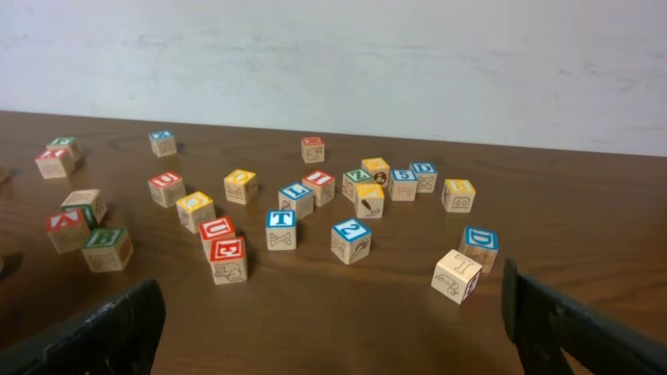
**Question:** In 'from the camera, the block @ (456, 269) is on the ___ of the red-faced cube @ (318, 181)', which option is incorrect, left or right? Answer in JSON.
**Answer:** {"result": "left"}

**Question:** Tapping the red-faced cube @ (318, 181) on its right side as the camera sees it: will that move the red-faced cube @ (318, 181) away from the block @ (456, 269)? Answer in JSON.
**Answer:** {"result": "yes"}

